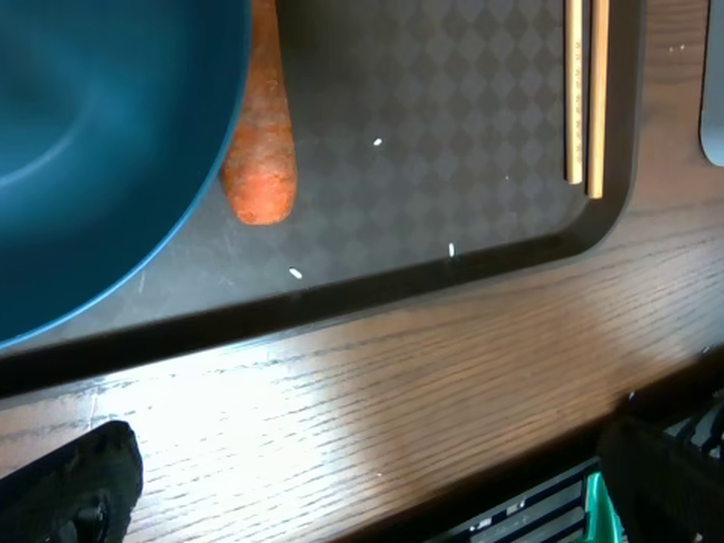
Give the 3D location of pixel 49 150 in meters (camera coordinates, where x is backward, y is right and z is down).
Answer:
(-0.172, -0.110, -0.043)

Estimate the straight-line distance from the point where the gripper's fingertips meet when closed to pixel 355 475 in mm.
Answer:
186

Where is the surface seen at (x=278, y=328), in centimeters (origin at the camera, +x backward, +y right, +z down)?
(-21.5, -3.7, 2.5)

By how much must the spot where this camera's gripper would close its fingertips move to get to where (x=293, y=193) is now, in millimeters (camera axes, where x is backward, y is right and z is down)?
(-92, -26, -64)

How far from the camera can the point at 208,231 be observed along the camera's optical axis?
0.660ft

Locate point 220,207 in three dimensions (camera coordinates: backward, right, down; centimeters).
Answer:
(-20.1, -5.8, -2.6)

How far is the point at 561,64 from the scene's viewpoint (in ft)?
0.824

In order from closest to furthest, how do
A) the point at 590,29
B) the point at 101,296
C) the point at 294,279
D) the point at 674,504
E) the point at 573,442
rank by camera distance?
1. the point at 674,504
2. the point at 101,296
3. the point at 294,279
4. the point at 590,29
5. the point at 573,442

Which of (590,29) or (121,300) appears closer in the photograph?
(121,300)

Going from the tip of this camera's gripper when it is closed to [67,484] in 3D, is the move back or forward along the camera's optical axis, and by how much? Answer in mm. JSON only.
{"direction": "back", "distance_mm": 19}

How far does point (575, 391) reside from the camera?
321 mm

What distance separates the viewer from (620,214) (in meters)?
0.278

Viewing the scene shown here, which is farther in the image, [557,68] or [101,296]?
[557,68]

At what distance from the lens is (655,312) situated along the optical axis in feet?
1.100

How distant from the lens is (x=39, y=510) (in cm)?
7.0

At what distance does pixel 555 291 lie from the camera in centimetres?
29.3

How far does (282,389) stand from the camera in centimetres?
23.6

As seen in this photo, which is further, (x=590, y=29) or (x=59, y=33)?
(x=590, y=29)

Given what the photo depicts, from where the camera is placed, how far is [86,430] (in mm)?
204

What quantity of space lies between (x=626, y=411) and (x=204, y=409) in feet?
0.963

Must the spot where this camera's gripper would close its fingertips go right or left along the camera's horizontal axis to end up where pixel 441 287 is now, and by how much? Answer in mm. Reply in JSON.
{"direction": "right", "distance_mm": 39}

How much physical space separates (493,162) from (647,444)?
18.9 cm

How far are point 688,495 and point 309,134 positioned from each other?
180mm

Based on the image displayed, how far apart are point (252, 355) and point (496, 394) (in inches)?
5.96

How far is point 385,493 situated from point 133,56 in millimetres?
245

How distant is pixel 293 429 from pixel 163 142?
148 millimetres

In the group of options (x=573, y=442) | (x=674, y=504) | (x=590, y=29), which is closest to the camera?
(x=674, y=504)
